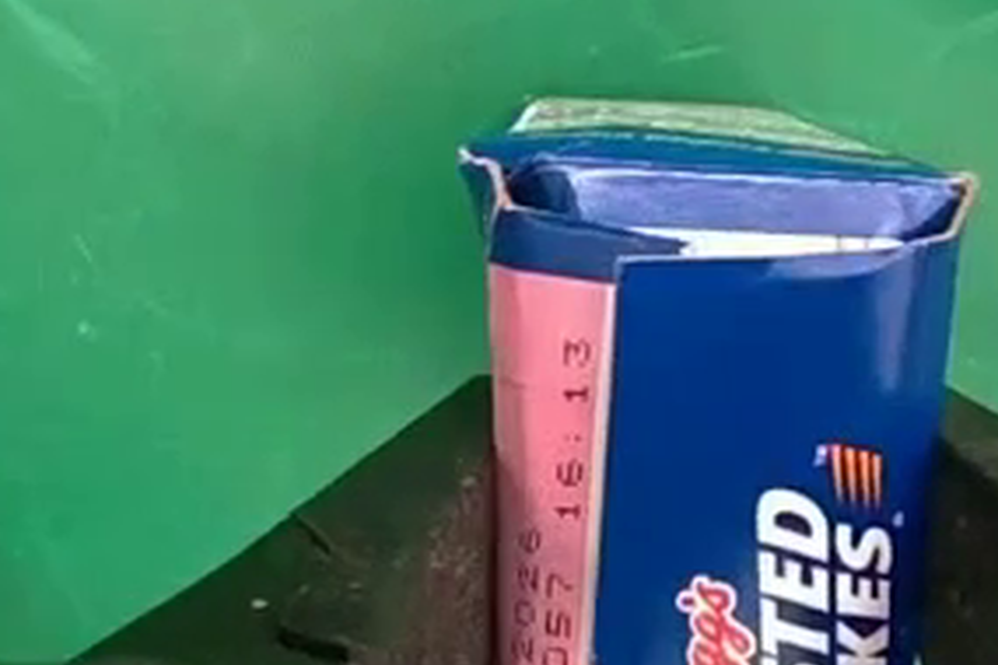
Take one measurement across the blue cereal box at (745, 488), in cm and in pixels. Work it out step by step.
Physical size ~ 3.2 cm
Endpoints: (502, 488), (926, 488)
Size in the image = 926 - 502 = 424 px
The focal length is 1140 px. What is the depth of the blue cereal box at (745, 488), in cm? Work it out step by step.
Depth = focal length * physical size / size in the image = 1140 * 3.2 / 424 = 8.6 cm
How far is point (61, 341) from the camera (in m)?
0.202
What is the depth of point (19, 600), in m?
0.207
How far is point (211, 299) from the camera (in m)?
0.202
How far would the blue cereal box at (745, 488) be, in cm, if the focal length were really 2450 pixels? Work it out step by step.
Depth = focal length * physical size / size in the image = 2450 * 3.2 / 424 = 18.5 cm
